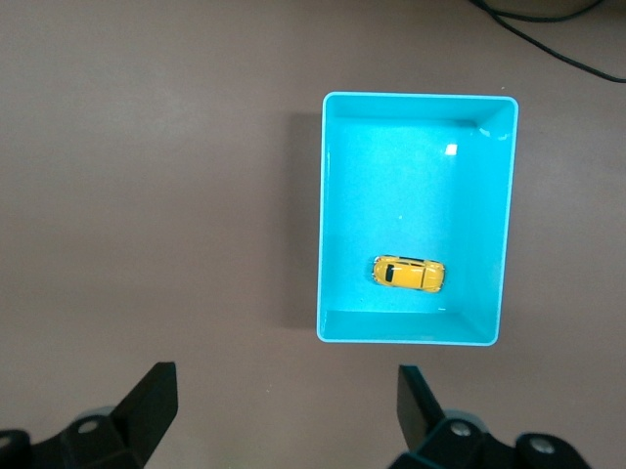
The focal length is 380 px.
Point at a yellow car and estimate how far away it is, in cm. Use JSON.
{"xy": [394, 271], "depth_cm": 55.4}
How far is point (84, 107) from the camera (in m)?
0.561
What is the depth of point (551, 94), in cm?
55.1
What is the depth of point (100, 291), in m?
0.596
